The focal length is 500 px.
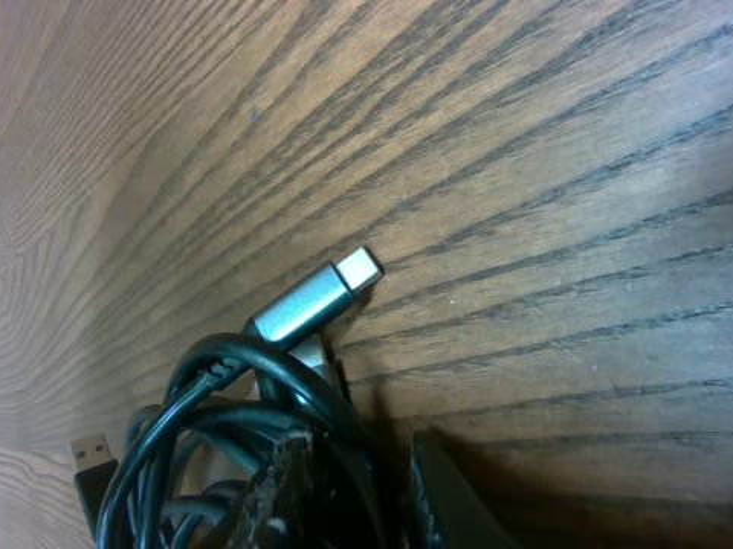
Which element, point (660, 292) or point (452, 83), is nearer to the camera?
point (660, 292)

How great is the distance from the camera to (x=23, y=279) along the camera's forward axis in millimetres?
312

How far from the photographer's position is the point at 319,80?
0.369 ft

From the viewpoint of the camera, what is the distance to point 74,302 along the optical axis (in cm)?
24.4

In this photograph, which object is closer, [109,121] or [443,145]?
[443,145]

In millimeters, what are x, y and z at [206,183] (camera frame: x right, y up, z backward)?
(-48, 27, -150)

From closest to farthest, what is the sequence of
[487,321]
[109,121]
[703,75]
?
[703,75]
[487,321]
[109,121]

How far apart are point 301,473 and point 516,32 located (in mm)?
77

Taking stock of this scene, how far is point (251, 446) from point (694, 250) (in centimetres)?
9.7

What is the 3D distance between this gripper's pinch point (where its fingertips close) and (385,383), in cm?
1.5

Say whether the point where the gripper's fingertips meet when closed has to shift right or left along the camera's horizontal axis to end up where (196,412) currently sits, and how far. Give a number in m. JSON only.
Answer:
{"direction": "left", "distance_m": 0.040}

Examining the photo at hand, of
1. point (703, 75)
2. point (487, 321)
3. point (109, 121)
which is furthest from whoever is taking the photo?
point (109, 121)

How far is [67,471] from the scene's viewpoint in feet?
0.877

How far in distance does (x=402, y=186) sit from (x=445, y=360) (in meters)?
0.035

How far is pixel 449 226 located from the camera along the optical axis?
0.090m

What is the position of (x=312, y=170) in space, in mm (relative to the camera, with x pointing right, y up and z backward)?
(-13, 24, -116)

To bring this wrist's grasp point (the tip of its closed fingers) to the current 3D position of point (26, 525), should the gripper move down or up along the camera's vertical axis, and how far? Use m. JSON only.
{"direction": "down", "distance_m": 0.138}

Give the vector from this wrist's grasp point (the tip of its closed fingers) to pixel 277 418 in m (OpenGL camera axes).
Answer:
(-0.020, 0.005, -0.008)

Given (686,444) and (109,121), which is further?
(109,121)

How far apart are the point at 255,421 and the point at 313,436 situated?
0.025m

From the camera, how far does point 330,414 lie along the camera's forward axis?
93mm

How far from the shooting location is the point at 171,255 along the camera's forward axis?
6.59 inches

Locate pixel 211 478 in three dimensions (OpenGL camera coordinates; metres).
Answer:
(-0.048, -0.063, -0.152)

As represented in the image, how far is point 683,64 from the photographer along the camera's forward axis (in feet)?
0.210

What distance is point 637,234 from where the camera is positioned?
0.069m

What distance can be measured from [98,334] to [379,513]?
7.09 inches

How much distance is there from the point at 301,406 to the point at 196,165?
90 millimetres
